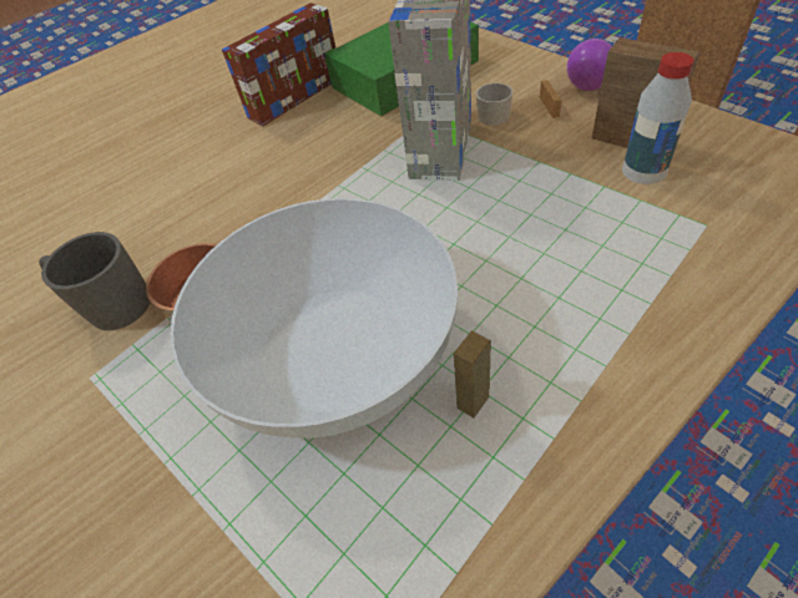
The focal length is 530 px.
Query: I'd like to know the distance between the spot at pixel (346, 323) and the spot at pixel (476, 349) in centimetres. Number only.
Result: 18
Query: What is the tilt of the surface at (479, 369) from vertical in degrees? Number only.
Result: 0
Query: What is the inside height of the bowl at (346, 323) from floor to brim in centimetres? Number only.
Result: 8
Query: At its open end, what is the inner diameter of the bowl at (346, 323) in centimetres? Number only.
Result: 24
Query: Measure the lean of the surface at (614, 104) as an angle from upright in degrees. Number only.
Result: 0
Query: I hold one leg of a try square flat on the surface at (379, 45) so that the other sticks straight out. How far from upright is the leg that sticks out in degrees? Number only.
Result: 0
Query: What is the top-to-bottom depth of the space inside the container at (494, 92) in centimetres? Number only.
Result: 3
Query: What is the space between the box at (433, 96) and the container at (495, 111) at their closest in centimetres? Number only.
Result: 1
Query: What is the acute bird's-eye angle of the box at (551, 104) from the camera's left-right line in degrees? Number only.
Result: 81
